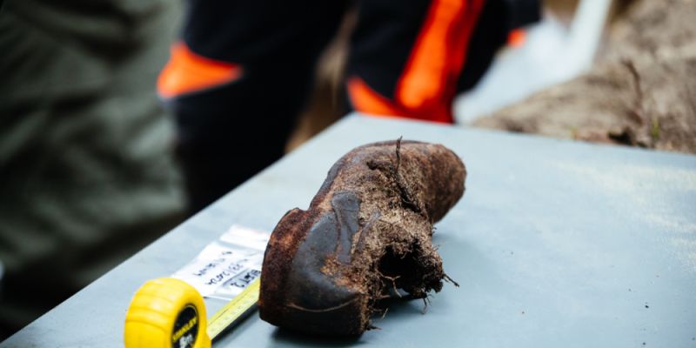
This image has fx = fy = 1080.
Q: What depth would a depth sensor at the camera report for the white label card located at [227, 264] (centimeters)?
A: 87.9 cm
